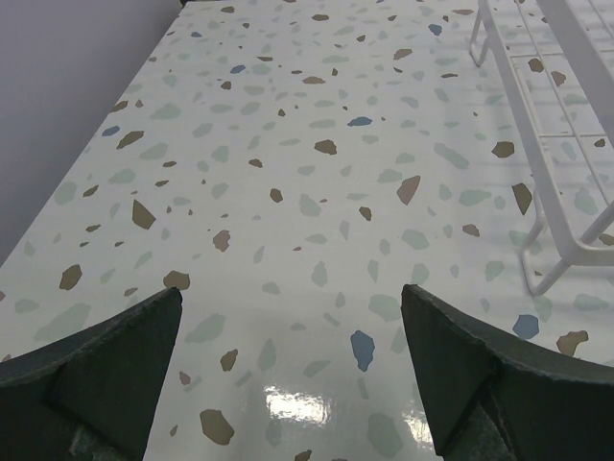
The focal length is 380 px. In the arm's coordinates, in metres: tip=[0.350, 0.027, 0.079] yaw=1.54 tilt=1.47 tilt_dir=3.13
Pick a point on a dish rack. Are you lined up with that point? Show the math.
Dish rack: at (578, 48)
Spot straight below the gripper: (312, 352)
Offset right in the picture ~ 0.129 m
Offset up in the picture ~ 0.092 m
Picture right, in the arm's axes = (cos(yaw), sin(yaw)) = (cos(1.54), sin(1.54)) = (0.031, 1.000)
Picture up, in the arm's axes = (-sin(yaw), cos(yaw)) = (-1.000, 0.031)
Move = offset right * picture right + offset up * picture up = 0.129 * (0.031, 1.000) + 0.092 * (-1.000, 0.031) = (-0.088, 0.132) m
New position = tip + move = (0.350, 0.027) + (-0.088, 0.132) = (0.262, 0.159) m
Length of the move = sqrt((-0.088)**2 + 0.132**2) = 0.159 m
Lined up (within 0.02 m)? 0.159 >= 0.02, so no
